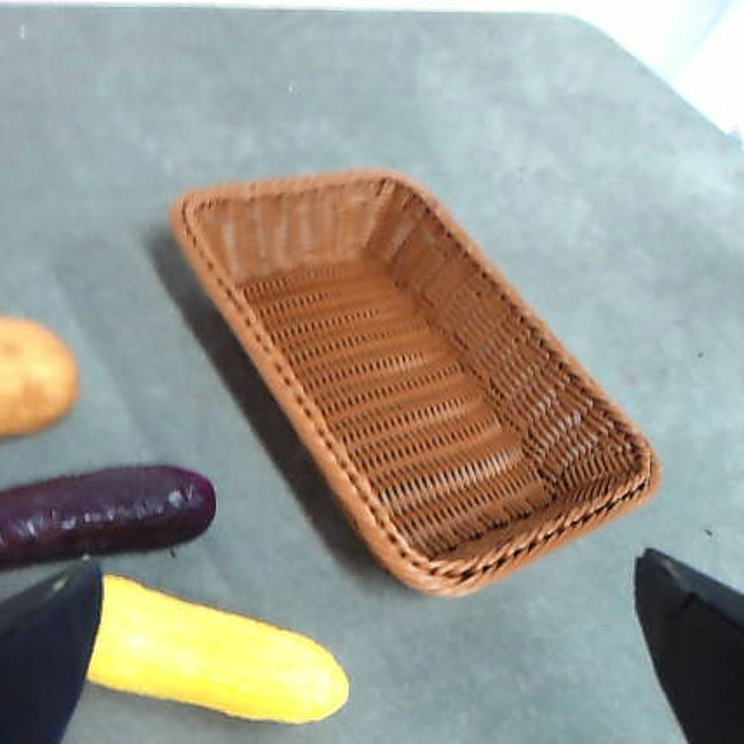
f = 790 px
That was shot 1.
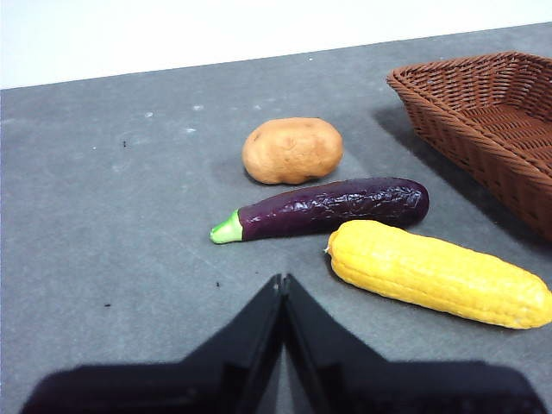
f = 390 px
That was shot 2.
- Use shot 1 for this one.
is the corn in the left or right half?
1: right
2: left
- 2
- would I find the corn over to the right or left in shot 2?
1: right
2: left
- 1
